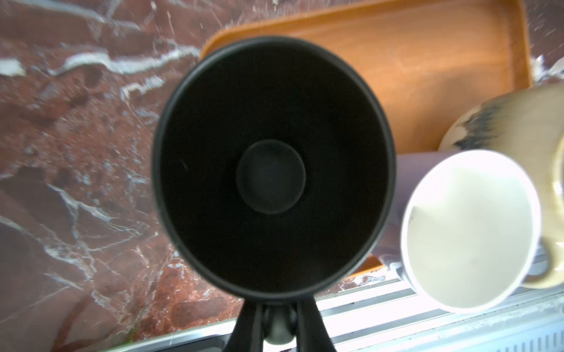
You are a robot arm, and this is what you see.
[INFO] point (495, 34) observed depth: 19.7 centimeters
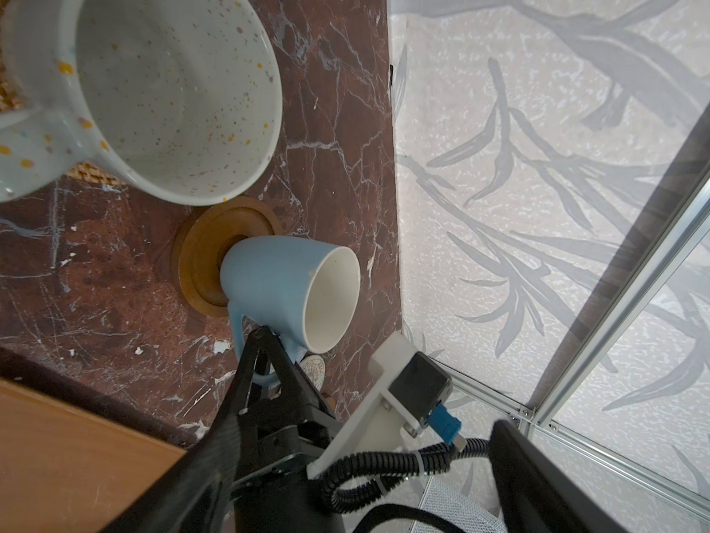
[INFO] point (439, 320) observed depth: 78.4 centimeters
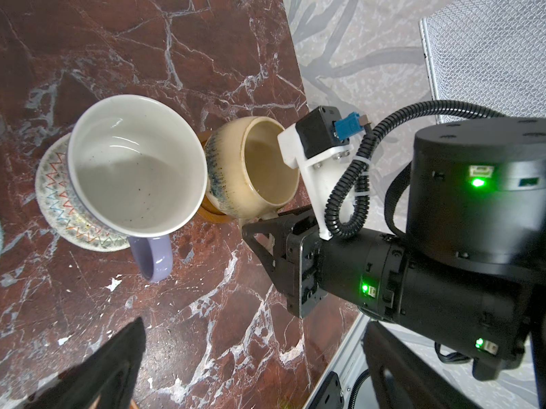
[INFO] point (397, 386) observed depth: 7.9 centimeters
